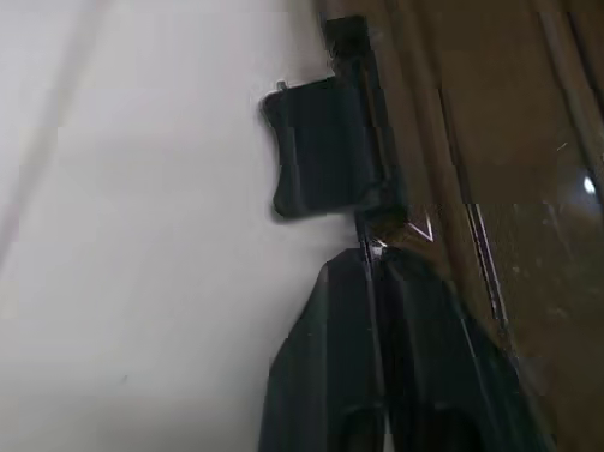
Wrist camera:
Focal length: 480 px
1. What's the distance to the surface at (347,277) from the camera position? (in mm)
78 mm or so.
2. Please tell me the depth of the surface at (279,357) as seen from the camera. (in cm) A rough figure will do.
That's 7 cm.
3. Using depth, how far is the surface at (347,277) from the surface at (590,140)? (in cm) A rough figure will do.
Somewhere around 7 cm.
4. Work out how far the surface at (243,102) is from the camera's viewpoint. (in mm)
The depth is 119 mm.
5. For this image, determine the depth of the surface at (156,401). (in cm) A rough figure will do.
The camera is 10 cm from the surface at (156,401).
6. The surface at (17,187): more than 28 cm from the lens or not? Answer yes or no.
No
